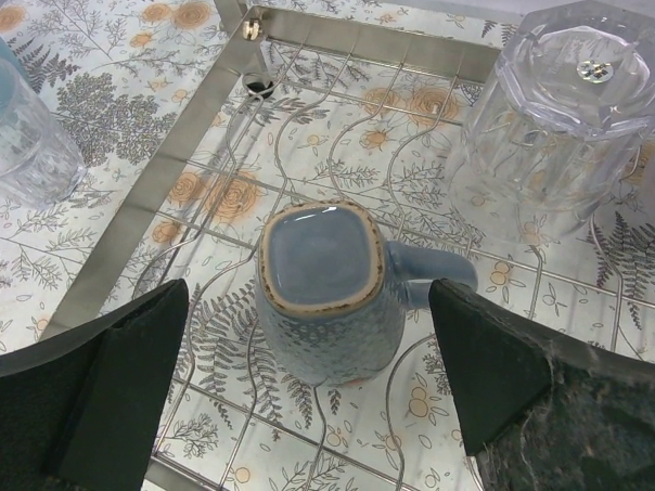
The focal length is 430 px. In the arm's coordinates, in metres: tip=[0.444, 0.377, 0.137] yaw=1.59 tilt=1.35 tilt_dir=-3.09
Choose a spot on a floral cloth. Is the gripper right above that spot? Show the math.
Floral cloth: pixel (116, 49)
Going straight down, the gripper lands at: (340, 358)
Offset right in the picture ≈ -0.211 m
Offset up in the picture ≈ 0.297 m
Picture right, in the arm's axes = (cos(yaw), sin(yaw)) = (cos(1.59), sin(1.59)) = (-0.019, 1.000)
Picture up, in the arm's axes = (-sin(yaw), cos(yaw)) = (-1.000, -0.019)
Move = offset right × picture right + offset up × picture up = -0.211 × (-0.019, 1.000) + 0.297 × (-1.000, -0.019) = (-0.293, -0.217) m
New position = tip + move = (0.444, 0.377) + (-0.293, -0.217) = (0.151, 0.160) m
Length of the move = √((-0.293)² + (-0.217)²) = 0.365 m
Lined up (within 0.02 m)? 0.365 ≥ 0.02, so no
